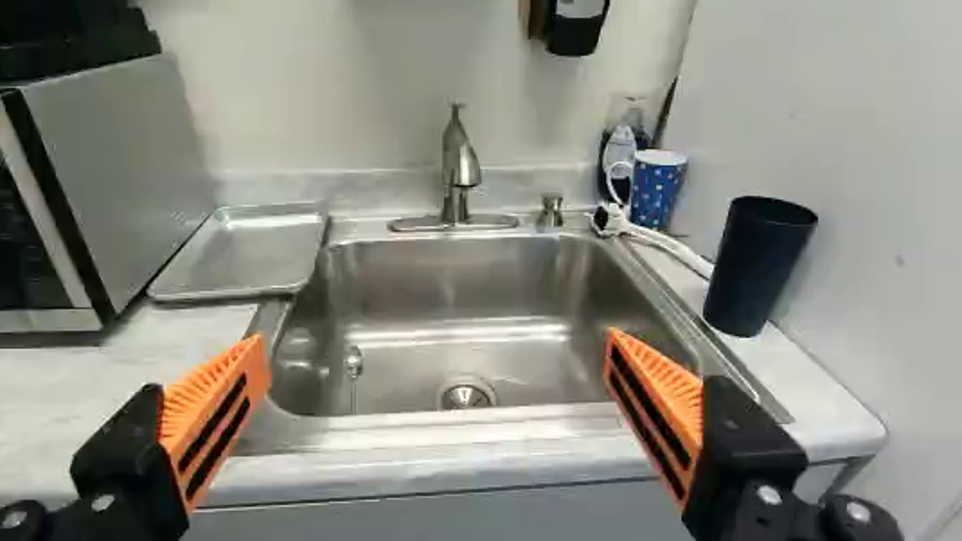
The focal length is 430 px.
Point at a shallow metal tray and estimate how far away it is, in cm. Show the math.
Position in the image: (241, 250)
Edge pixels: (172, 257), (321, 247)
Size in pixels = √((321 − 172)² + (257 − 247)²) = 149 px
Real size ≈ 25.2 cm
Depth = focal length × real size ÷ size in pixels = 430 × 25.2 ÷ 149 = 72.7 cm
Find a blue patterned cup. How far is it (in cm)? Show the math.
Position in the image: (653, 186)
Edge pixels: (651, 229), (663, 150)
Size in pixels = √((663 − 651)² + (229 − 150)²) = 80 px
Real size ≈ 14.4 cm
Depth = focal length × real size ÷ size in pixels = 430 × 14.4 ÷ 80 = 77.4 cm
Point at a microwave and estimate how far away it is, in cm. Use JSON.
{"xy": [81, 182], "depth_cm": 51.4}
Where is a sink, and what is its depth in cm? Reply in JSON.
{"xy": [468, 315], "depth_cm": 87.7}
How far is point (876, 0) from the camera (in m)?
0.441
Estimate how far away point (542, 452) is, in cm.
43.2
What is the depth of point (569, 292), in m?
0.850
